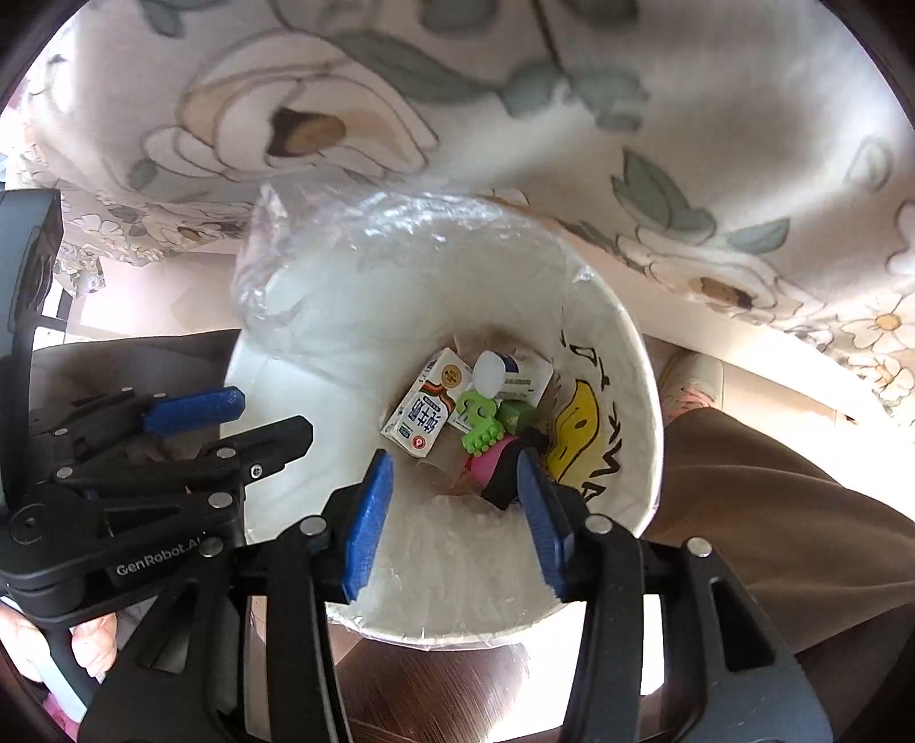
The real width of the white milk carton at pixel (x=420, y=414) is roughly 5.3 cm.
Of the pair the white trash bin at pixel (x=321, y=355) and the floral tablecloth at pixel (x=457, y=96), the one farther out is the white trash bin.
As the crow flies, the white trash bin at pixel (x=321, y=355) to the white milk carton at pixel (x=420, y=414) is 14.1 cm.
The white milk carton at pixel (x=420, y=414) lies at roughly 35.8 cm from the camera.
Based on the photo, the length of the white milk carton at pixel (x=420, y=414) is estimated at 11.7 cm.
